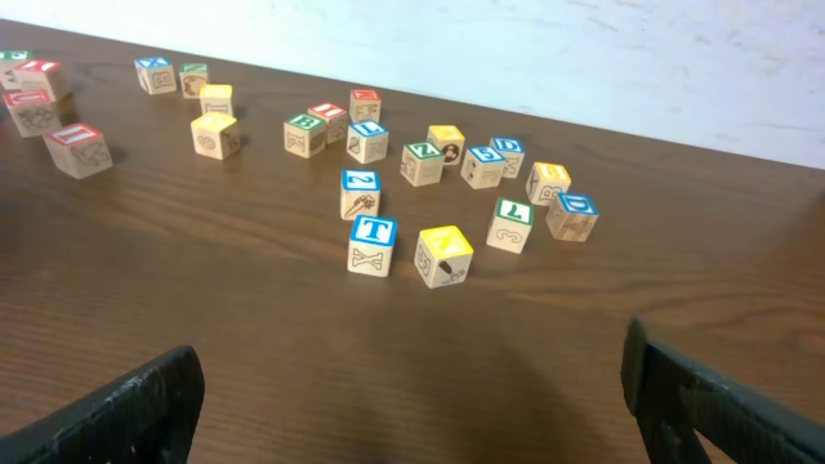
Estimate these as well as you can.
Input: State whether the block at (442,250) lies to the right or left of the cube at (75,143) as seen in the image.
Output: Right.
Input: Looking from the cube at (75,143) in the image, is the block at (442,250) up or down?
Output: Down.
Input: Moving 6 inches along the pointing direction, do the gripper's fingertips overshoot the cube at (75,143)?
Output: No.
